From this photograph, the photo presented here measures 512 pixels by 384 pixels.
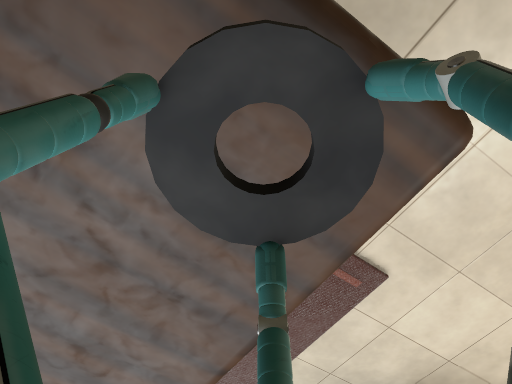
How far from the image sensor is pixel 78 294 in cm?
35.7

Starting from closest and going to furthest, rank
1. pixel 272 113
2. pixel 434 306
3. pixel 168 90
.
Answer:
1. pixel 168 90
2. pixel 272 113
3. pixel 434 306

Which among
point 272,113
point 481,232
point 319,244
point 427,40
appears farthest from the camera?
point 481,232

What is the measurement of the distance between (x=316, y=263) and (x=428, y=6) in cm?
91.1

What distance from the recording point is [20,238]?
325mm

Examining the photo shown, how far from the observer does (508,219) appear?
4.294 feet

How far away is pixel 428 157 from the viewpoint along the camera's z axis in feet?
0.95

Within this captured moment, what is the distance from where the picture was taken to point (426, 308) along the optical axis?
1.51 metres

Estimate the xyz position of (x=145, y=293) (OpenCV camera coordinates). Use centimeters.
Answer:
(-9.9, 9.1, 35.6)

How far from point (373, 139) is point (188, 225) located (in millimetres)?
188

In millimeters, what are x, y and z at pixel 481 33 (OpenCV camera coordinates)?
(575, -404, 1019)

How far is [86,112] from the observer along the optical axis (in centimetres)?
11.6

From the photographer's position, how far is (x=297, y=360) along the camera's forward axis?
1.67 metres

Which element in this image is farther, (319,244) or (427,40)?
(427,40)

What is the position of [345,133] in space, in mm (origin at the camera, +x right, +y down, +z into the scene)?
(38, -25, 170)

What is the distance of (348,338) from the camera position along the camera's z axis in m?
1.60

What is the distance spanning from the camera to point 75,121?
0.364 ft

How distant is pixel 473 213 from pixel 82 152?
1.31 m

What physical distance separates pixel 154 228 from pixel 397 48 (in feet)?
3.07

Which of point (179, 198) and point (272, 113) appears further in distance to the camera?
point (272, 113)

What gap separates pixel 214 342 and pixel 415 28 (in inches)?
37.37

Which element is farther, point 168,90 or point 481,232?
point 481,232

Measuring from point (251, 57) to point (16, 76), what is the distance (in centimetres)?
18.7
